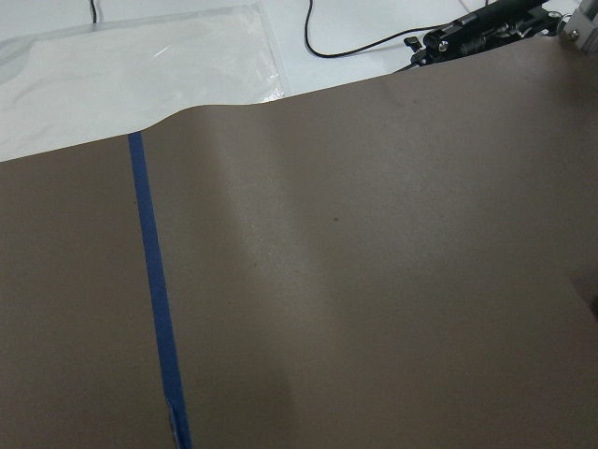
Please report the distance between the lens and pixel x=235, y=186. I need it in cm.
30.5
How far apart, point to point, are pixel x=554, y=150 and pixel x=42, y=408, in cm?
37.1
please estimate depth for pixel x=420, y=243
I need it in cm.
28.2
